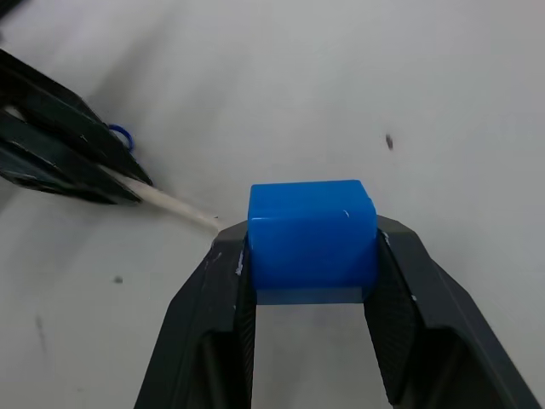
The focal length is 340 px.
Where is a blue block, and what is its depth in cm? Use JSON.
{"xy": [311, 227], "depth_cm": 7.4}
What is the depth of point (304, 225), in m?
0.07
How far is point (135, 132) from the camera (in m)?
0.16
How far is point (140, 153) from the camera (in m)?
0.15
